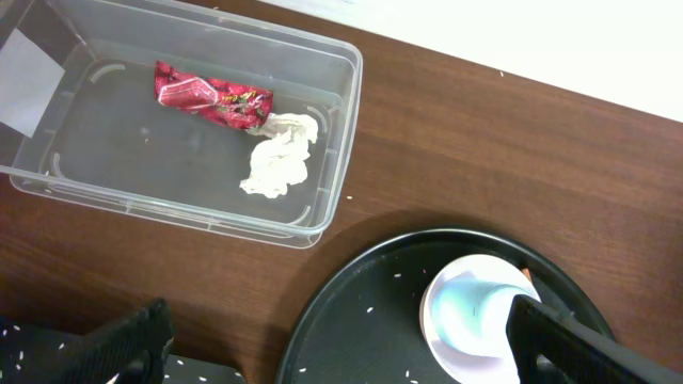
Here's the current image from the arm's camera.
> Across, is the red wrapper bigger than 80 millimetres? Yes or no?
no
> What depth does the camera see the red wrapper at? Roughly is fine.
381 millimetres.
> Based on this photo, what's the distance between the white tissue at (281, 153) and the red wrapper at (236, 105)? Roughly is fine.
Looks like 78 millimetres.
